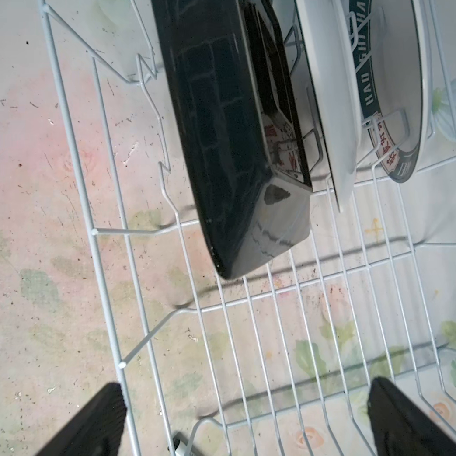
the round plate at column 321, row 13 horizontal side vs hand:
Right.
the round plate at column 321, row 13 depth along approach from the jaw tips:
11.4 cm.
